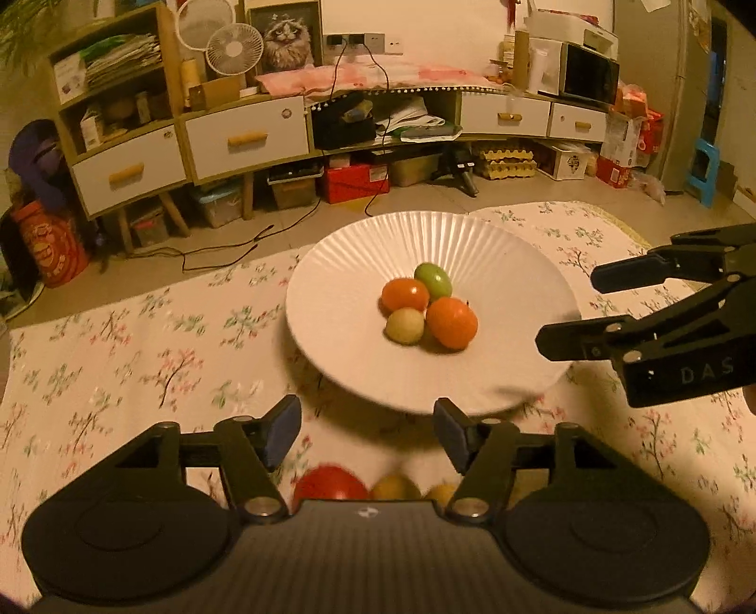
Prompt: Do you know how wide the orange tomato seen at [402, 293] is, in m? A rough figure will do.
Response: It's about 0.02 m across.

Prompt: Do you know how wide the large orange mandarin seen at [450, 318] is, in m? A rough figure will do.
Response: It's about 0.04 m across.

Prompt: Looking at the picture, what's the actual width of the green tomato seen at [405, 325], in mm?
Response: Maybe 26 mm.

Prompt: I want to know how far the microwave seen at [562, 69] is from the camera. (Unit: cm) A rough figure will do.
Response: Looks like 99 cm.

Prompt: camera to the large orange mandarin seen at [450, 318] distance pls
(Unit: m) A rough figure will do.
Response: About 0.23 m from the camera.

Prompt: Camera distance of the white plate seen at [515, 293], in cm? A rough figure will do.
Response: About 26 cm.

